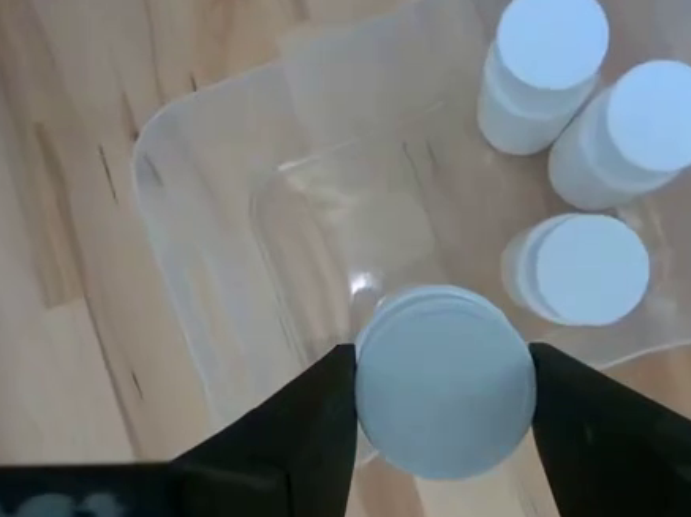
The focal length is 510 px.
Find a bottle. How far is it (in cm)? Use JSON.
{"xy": [551, 43], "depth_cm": 16.3}
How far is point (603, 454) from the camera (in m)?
0.07
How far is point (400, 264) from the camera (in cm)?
24.1
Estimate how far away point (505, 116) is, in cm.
19.1
